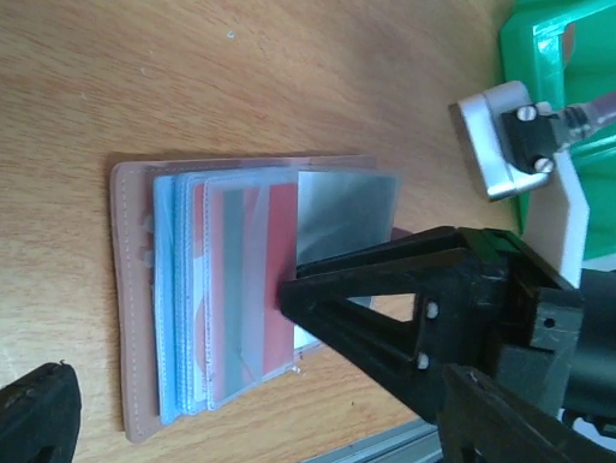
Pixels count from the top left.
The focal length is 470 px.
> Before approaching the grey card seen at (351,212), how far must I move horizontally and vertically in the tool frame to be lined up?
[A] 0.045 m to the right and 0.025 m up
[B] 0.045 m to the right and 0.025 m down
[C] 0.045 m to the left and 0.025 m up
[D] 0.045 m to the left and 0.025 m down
[B] 0.045 m to the right and 0.025 m down
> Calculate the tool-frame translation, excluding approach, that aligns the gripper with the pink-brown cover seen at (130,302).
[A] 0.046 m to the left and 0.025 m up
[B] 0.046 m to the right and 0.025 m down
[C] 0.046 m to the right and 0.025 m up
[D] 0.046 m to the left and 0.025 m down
[D] 0.046 m to the left and 0.025 m down
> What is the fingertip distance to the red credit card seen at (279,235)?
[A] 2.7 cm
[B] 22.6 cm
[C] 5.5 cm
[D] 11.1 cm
[D] 11.1 cm
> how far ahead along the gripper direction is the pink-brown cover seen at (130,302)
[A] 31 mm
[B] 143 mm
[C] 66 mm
[C] 66 mm
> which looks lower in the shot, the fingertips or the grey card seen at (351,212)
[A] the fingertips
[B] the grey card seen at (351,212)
[A] the fingertips
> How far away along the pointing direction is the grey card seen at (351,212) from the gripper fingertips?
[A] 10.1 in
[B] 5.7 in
[B] 5.7 in
